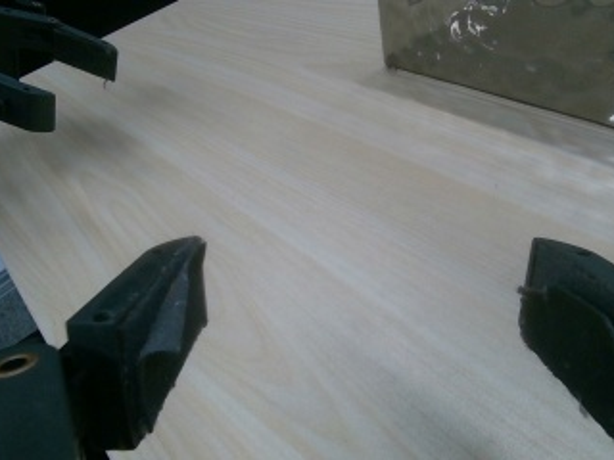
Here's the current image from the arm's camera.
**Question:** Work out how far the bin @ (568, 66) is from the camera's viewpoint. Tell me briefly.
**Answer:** It's about 0.201 m away.

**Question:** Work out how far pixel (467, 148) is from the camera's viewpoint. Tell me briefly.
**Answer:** It's about 0.223 m away.

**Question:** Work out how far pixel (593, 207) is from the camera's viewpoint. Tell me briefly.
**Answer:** It's about 0.179 m away.

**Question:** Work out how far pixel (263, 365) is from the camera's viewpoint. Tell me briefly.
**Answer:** It's about 0.166 m away.

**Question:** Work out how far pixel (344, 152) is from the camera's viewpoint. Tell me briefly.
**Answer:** It's about 0.245 m away.

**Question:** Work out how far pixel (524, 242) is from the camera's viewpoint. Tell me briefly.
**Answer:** It's about 0.176 m away.

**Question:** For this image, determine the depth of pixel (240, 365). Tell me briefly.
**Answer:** I'd say 0.168 m.

